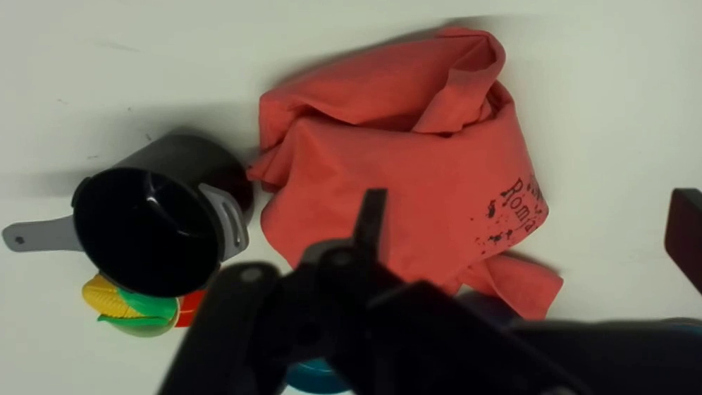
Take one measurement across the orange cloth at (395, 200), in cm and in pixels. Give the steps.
Actual size ≈ 21.6 cm
Edge pixels: (266, 236), (530, 163)
Size in the image = √((530 − 266)² + (236 − 163)²) = 274 px
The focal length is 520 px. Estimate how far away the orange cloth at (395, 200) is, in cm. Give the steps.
Distance from the camera = focal length × actual size ÷ size in the image = 520 × 21.6 ÷ 274 = 41.0 cm
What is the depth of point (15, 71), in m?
0.432
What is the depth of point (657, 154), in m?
0.436
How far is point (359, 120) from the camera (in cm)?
39.6
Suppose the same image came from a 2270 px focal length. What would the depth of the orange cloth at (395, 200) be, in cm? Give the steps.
Distance from the camera = focal length × actual size ÷ size in the image = 2270 × 21.6 ÷ 274 = 178.9 cm
